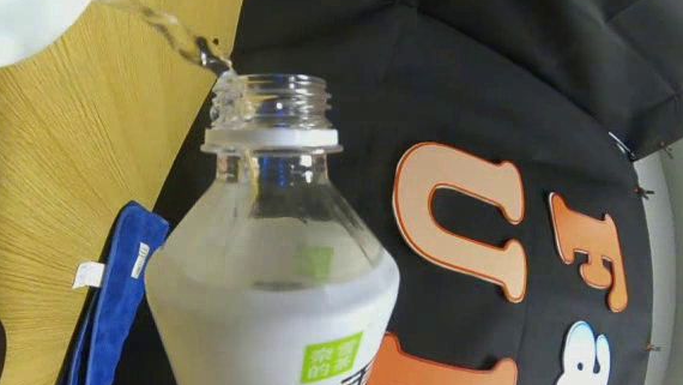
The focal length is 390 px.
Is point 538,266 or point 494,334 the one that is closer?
point 494,334

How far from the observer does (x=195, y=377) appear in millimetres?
68

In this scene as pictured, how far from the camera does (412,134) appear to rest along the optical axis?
671 millimetres

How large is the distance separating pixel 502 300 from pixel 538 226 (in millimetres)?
215

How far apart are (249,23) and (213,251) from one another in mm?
718

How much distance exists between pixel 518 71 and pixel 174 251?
0.931 metres

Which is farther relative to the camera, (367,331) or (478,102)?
(478,102)

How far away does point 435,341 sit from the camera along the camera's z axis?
0.514 metres

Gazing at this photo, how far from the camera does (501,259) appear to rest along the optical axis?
0.627m

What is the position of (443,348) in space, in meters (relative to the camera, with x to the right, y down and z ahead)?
(0.162, 0.253, 0.513)

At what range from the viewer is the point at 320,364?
66mm

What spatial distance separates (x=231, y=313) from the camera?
61 mm

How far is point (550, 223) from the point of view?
72.7 cm

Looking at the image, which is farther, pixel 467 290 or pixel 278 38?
pixel 278 38

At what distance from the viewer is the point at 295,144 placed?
7.6 centimetres

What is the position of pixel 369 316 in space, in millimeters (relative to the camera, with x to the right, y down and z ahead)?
(6, 27, 71)

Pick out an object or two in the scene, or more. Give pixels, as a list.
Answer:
- water bottle (273, 323)
